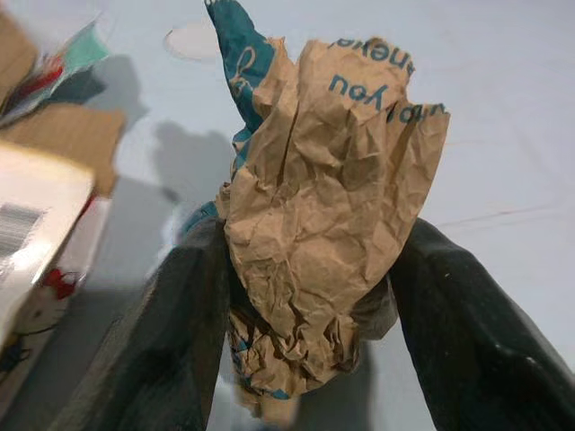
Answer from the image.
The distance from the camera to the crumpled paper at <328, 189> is eight centimetres.
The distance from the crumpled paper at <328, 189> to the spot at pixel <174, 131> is eleven centimetres.
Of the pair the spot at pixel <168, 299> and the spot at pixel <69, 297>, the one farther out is the spot at pixel <69, 297>.
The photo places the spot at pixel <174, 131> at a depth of sixteen centimetres.
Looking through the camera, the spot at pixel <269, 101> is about eight centimetres away.
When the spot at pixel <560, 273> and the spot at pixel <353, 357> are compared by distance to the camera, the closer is the spot at pixel <353, 357>.
